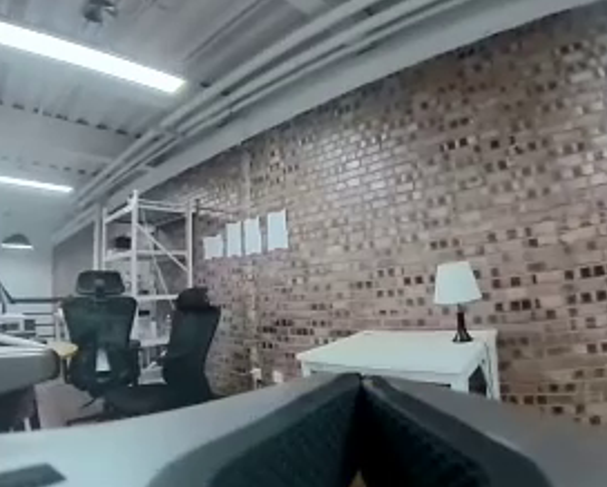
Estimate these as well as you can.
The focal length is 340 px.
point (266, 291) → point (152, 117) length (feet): 7.8
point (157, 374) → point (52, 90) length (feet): 9.1
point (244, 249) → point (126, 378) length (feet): 4.2
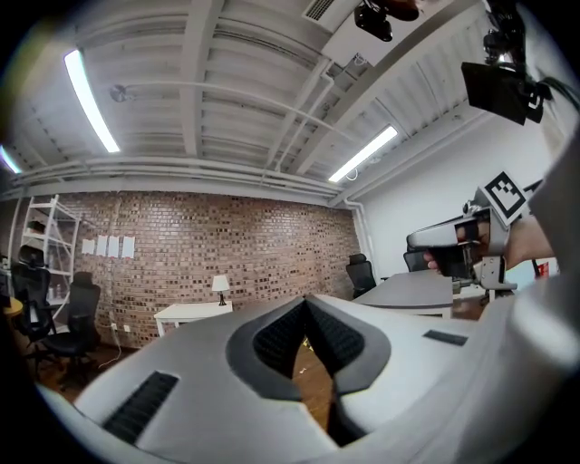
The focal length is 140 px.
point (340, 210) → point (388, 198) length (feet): 3.7
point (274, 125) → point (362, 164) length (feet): 6.0
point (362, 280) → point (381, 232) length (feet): 4.2
